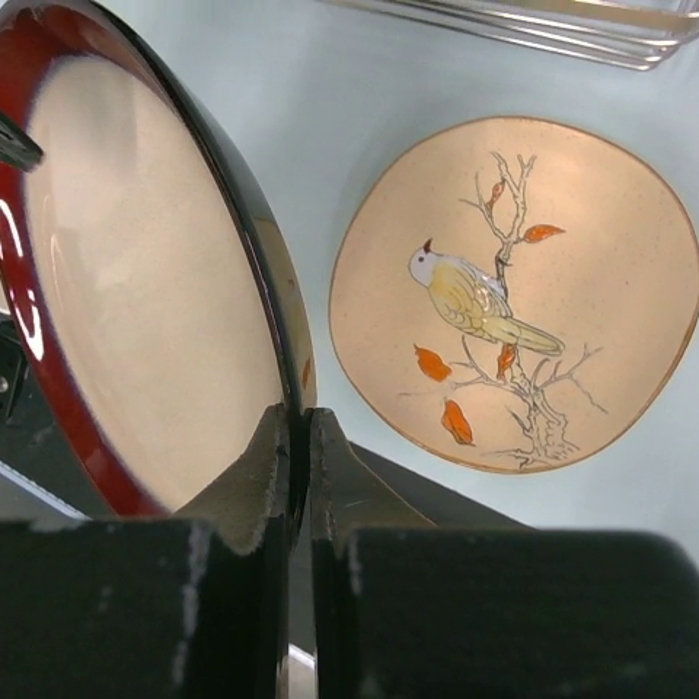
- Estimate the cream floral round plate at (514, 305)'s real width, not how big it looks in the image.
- 196 mm
